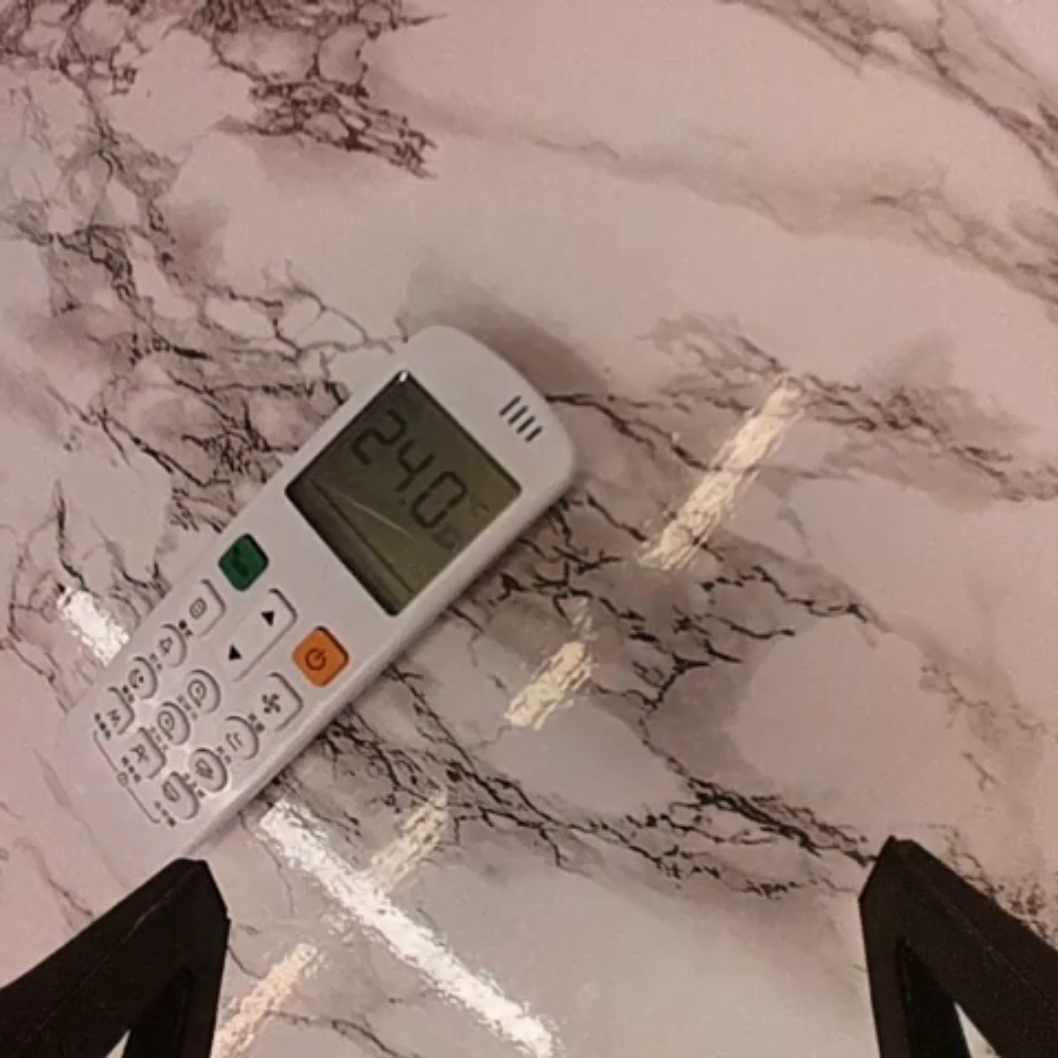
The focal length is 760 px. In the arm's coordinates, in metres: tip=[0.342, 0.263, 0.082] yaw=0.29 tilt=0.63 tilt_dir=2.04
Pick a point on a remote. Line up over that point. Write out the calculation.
Remote: pixel (333, 578)
Where the gripper would land: (581, 804)
Offset right in the picture ≈ -0.048 m
Offset up in the picture ≈ 0.049 m
Picture right, in the arm's axes = (cos(yaw), sin(yaw)) = (cos(0.29), sin(0.29)) = (0.958, 0.286)
Picture up, in the arm's axes = (-sin(yaw), cos(yaw)) = (-0.286, 0.958)
Move = offset right · picture right + offset up · picture up = -0.048 · (0.958, 0.286) + 0.049 · (-0.286, 0.958) = (-0.060, 0.033) m
New position = tip + move = (0.342, 0.263) + (-0.060, 0.033) = (0.282, 0.296) m
Distance to move = √((-0.060)² + 0.033²) = 0.068 m
Already lined up (within 0.02 m)? 0.068 ≥ 0.02, so no
